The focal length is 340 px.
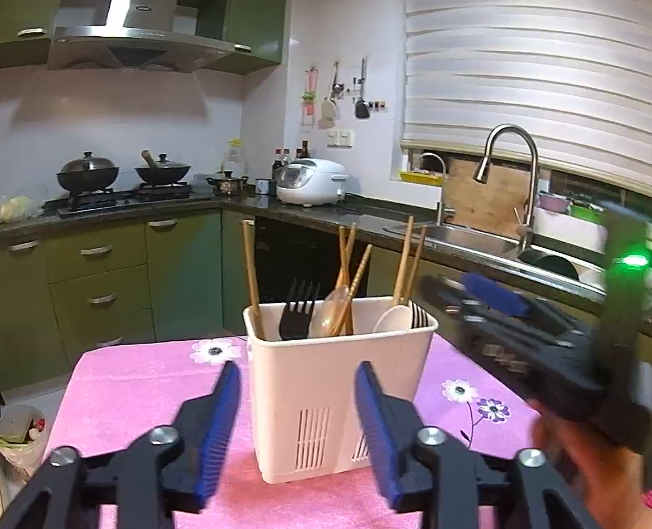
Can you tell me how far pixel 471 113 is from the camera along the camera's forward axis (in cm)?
133.3

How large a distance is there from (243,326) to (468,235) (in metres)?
1.138

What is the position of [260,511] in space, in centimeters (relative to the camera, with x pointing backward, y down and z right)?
(-22.9, 20.6, -5.1)

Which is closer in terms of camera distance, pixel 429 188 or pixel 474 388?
pixel 474 388

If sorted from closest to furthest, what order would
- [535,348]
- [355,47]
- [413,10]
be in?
[535,348], [413,10], [355,47]

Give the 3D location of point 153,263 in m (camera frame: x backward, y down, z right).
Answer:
(-1.420, -0.013, -0.782)

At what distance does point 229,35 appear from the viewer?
1526 millimetres

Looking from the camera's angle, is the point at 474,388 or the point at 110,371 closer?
the point at 110,371

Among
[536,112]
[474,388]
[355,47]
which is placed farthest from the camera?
[355,47]

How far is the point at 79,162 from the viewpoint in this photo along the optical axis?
3.951ft

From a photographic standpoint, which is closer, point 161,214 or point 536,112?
point 536,112

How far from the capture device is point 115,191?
159.6 centimetres

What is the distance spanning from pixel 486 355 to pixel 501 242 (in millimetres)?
1153

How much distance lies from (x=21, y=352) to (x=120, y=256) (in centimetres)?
64.6

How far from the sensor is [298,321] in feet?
0.895

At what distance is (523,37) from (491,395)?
148.5cm

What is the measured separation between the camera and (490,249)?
3.489 feet

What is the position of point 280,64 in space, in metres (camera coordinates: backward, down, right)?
(-1.843, -1.236, -0.250)

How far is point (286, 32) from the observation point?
1757mm

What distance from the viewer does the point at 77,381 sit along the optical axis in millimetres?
344

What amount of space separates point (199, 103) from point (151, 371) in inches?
78.77

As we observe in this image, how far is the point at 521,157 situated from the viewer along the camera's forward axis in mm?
1194

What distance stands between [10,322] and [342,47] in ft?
6.923
